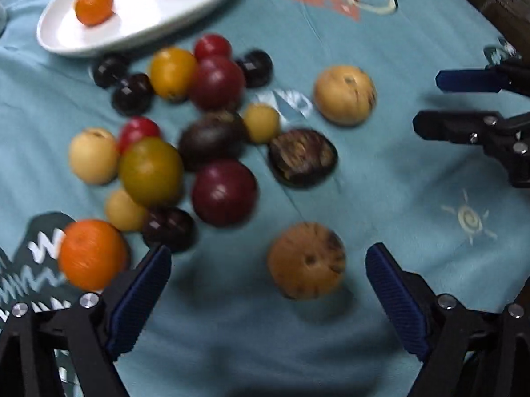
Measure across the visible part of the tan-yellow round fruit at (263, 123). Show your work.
True size ≈ 2.6 cm
Edges: (256, 103), (269, 140)
Apparent size = √((269 - 256)² + (140 - 103)²) = 39 px
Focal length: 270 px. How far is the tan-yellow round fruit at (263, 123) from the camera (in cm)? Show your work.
Distance = focal length × true size / apparent size = 270 × 2.6 / 39 = 18.0 cm
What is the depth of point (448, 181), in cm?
17.8
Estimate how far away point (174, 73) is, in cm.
17.5
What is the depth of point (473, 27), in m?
0.27
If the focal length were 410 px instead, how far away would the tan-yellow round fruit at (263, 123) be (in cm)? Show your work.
Distance = focal length × true size / apparent size = 410 × 2.6 / 39 = 27.3 cm
